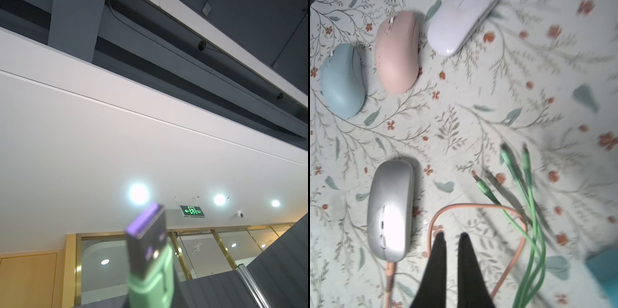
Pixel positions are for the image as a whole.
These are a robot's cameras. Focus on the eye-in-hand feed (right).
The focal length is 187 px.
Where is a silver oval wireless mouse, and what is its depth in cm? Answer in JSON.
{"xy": [390, 210], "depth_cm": 21.6}
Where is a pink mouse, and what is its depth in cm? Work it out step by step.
Position in the image: (397, 53)
Edge pixels: (374, 52), (418, 53)
Span in the image = √((418 − 374)² + (53 − 52)²) = 44 px
Actual span ≈ 5.6 cm
Depth = focal length × actual span ÷ span in the image = 187 × 5.6 ÷ 44 = 23.8 cm
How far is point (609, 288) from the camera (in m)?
0.13
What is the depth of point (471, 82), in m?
0.24
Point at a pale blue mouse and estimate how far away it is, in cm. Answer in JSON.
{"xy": [343, 81], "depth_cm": 26.1}
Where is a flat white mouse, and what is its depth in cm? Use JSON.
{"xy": [463, 13], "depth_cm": 22.7}
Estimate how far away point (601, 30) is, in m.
0.20
